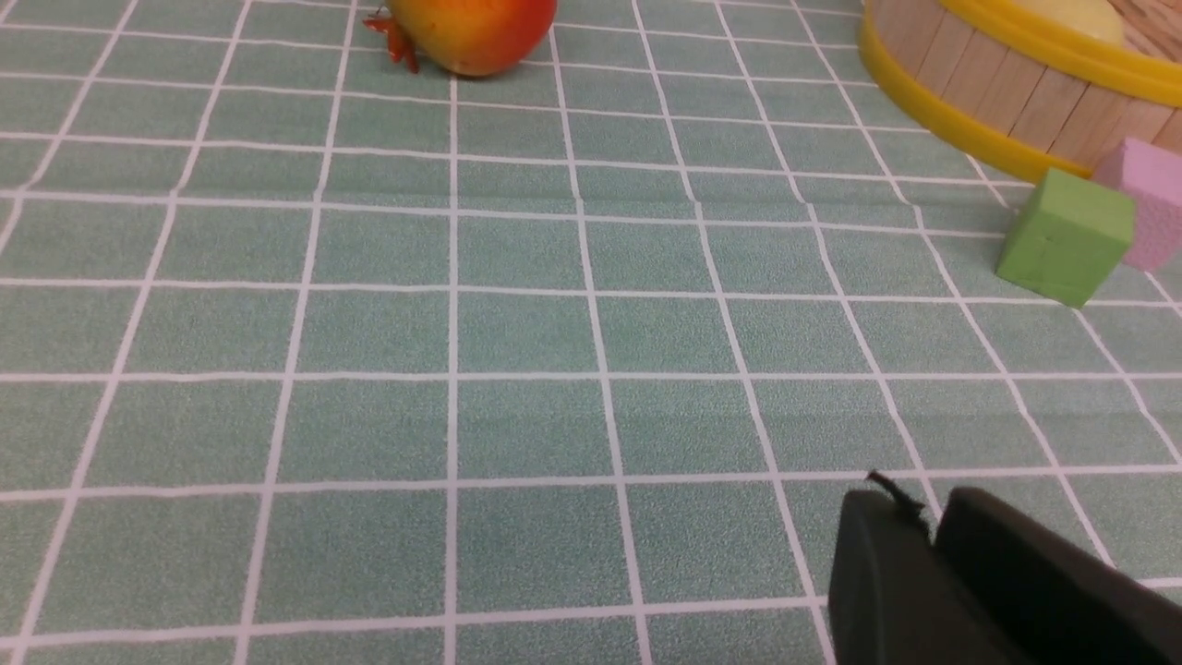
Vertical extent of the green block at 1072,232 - 35 mm
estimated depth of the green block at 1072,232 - 304 mm
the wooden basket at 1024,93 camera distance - 358 mm
